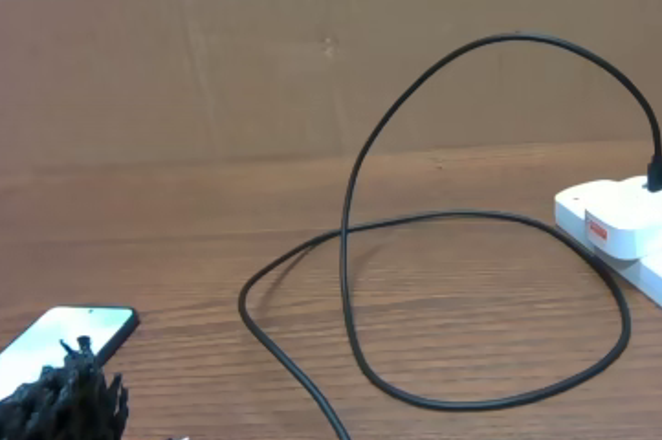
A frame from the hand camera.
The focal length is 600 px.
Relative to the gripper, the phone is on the left.
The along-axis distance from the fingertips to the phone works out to 25.5 cm.
